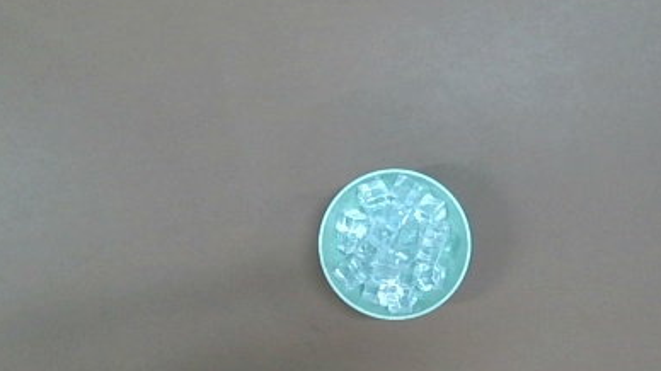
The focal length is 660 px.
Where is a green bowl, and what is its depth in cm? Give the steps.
Pixel: (430, 300)
Edge pixels: (319, 244), (471, 244)
Span in the image = 471 - 319 = 152 px
Physical span ≈ 13.3 cm
Depth = focal length × physical span / span in the image = 660 × 13.3 / 152 = 57.8 cm
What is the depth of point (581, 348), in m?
0.638
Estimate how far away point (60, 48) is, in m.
0.616
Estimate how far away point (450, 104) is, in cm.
61.5
